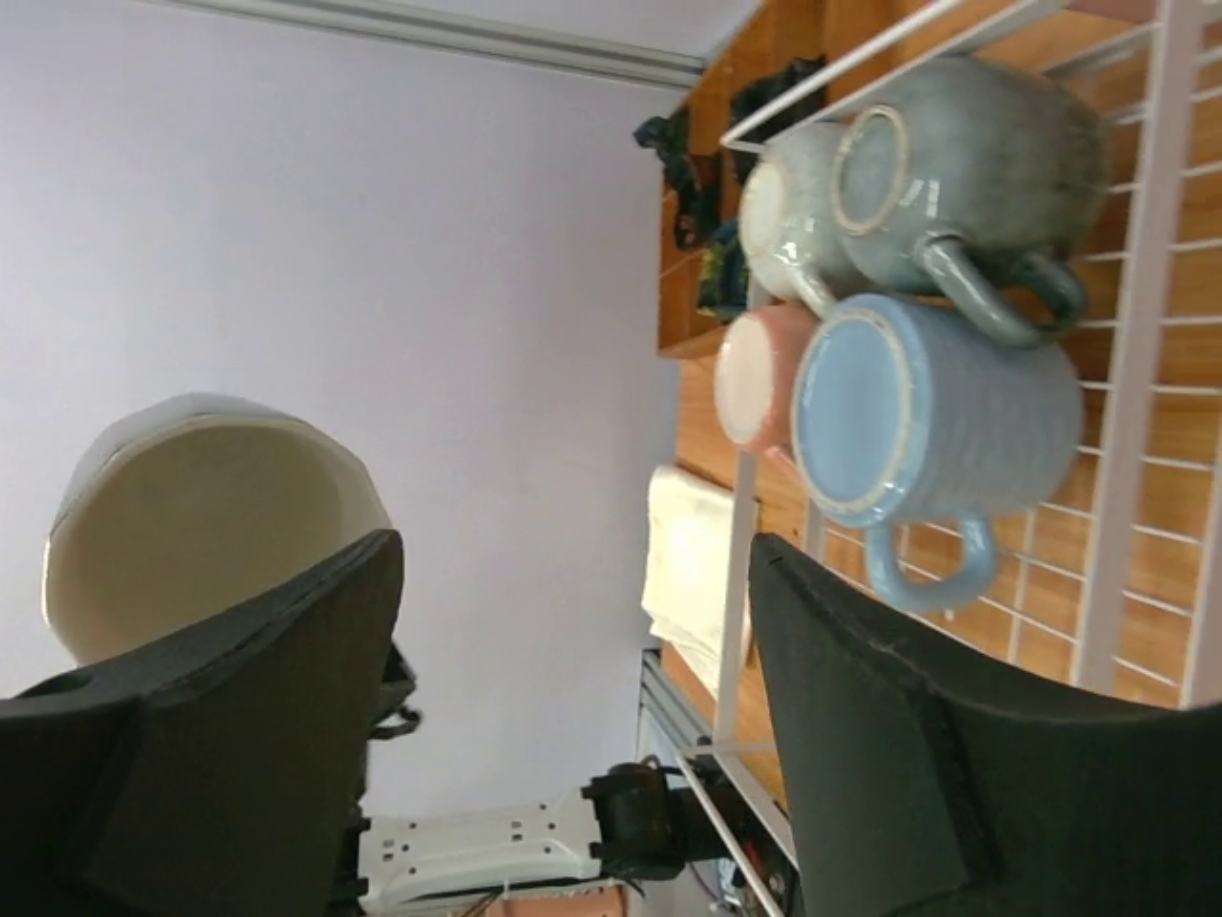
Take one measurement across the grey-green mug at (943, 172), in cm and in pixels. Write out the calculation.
Physical size ≈ 10.4 cm
Opposite edges: (850, 128), (1081, 238)
Size in pixels = √((1081 − 850)² + (238 − 128)²) = 256 px
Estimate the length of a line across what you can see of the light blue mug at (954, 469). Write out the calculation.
Physical size ≈ 11.7 cm
Opposite edges: (790, 414), (1043, 500)
Size in pixels = √((1043 − 790)² + (500 − 414)²) = 267 px
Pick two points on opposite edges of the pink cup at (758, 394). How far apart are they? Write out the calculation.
Physical size ≈ 7.7 cm
Opposite edges: (750, 448), (772, 307)
Size in pixels = √((772 − 750)² + (448 − 307)²) = 143 px
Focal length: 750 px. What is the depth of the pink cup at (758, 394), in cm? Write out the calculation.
Depth = focal length × physical size / size in pixels = 750 × 7.7 / 143 = 40.4 cm
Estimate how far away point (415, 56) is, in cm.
82.1
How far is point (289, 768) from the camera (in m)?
0.10
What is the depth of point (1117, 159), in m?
0.33
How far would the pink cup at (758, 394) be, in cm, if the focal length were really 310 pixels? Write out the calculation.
Depth = focal length × physical size / size in pixels = 310 × 7.7 / 143 = 16.7 cm
